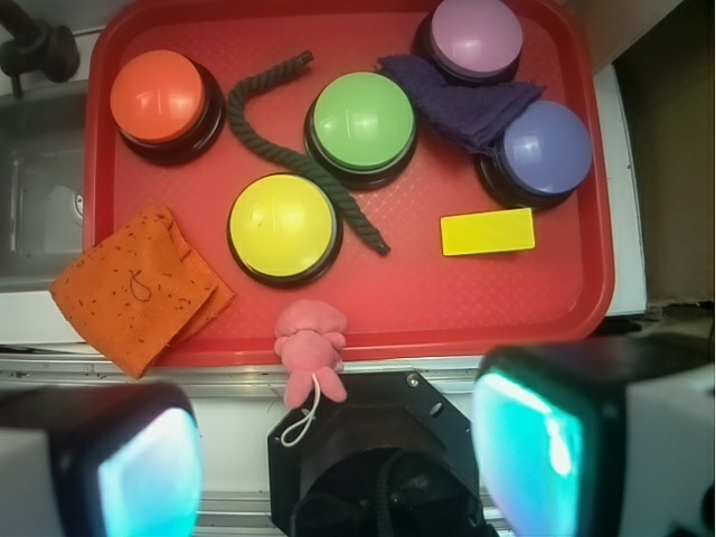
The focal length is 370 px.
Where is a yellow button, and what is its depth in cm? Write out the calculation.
Location: (284, 224)
Opposite edges: (243, 190), (323, 270)
Size in pixels = √((323 − 243)² + (270 − 190)²) = 113 px
Real size ≈ 8.0 cm
Distance = focal length × real size ÷ size in pixels = 370 × 8.0 ÷ 113 = 26.2 cm
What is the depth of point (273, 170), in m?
0.29
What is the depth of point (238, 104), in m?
0.28
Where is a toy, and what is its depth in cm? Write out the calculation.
Location: (312, 348)
Opposite edges: (276, 354), (340, 354)
Size in pixels = 340 − 276 = 64 px
Real size ≈ 4.4 cm
Distance = focal length × real size ÷ size in pixels = 370 × 4.4 ÷ 64 = 25.4 cm
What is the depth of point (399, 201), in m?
0.30
